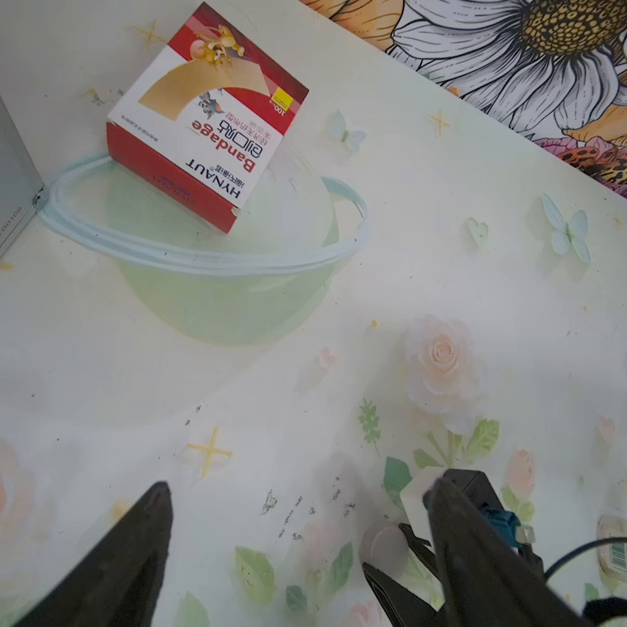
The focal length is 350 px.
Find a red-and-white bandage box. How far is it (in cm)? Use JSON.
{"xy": [205, 125], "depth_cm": 25.8}
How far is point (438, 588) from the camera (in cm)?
31.4
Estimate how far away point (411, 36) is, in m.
0.403
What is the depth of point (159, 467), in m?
0.244
